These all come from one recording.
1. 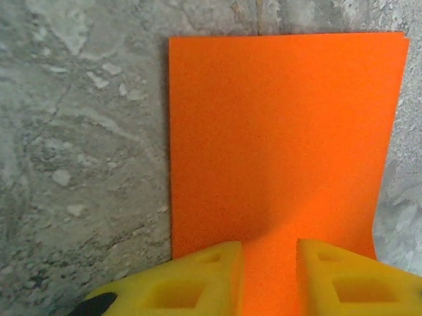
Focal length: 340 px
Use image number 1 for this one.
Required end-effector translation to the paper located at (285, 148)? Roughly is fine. right by 0.00 m; up by 0.03 m; forward by 0.01 m
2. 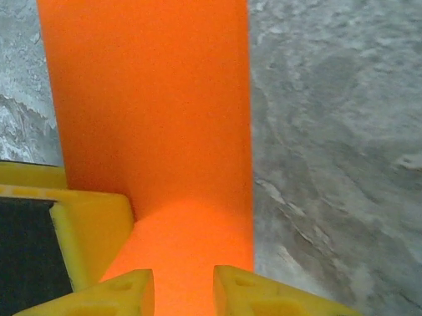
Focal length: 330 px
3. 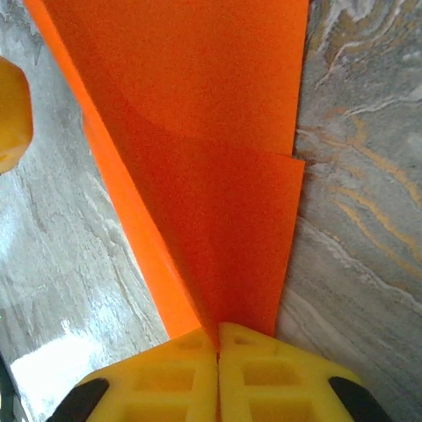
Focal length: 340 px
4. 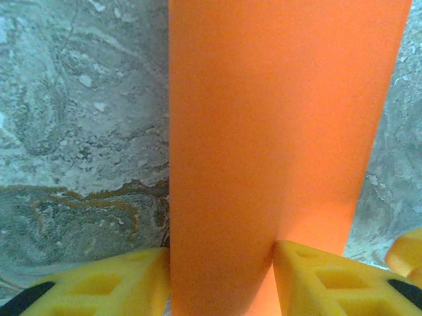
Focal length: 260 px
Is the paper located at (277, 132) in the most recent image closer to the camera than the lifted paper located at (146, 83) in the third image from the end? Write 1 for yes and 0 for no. 1
